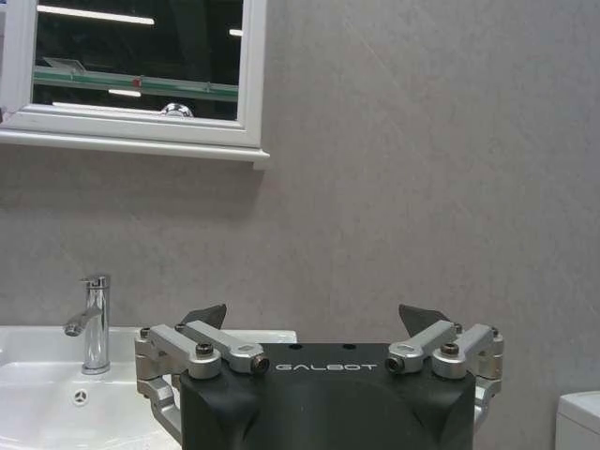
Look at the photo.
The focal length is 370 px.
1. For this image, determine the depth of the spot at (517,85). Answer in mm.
Around 935 mm.
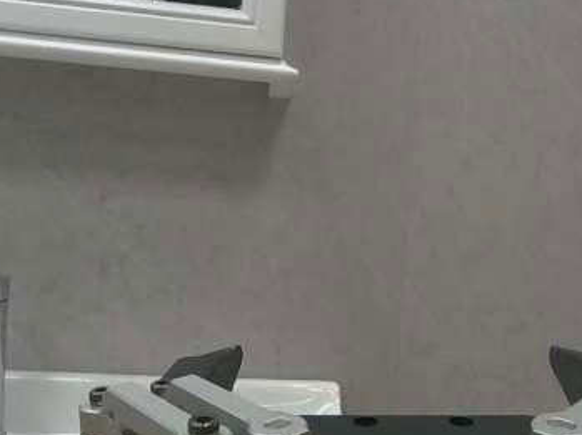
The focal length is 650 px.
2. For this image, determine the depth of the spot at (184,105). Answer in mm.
Around 848 mm.
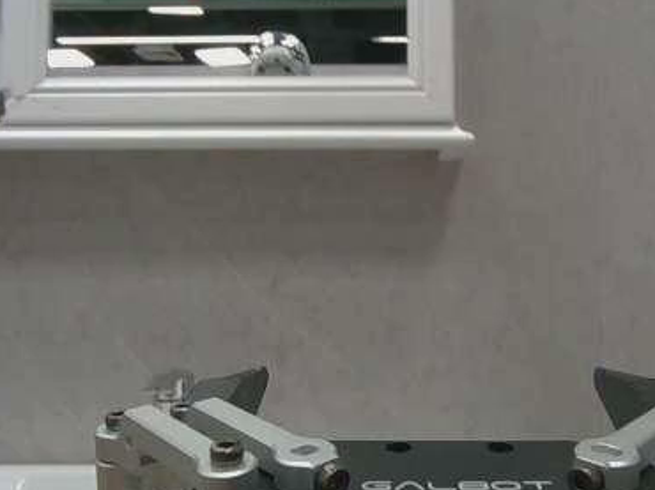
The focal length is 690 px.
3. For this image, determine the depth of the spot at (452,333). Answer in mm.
Around 825 mm.
